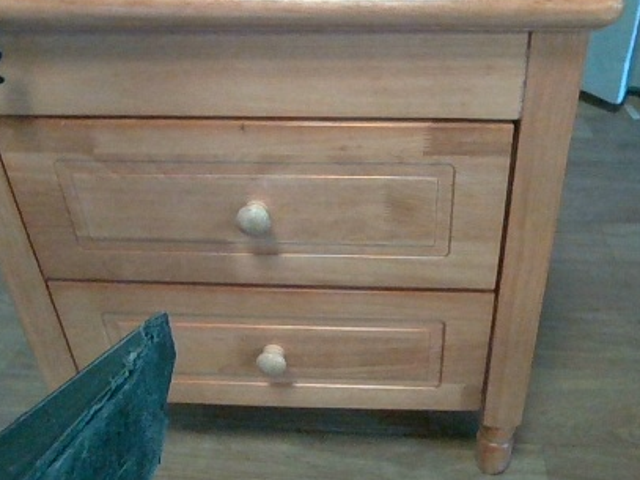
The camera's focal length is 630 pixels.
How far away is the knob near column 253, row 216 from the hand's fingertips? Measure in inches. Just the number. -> 14.4
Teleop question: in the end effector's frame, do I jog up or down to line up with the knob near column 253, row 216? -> down
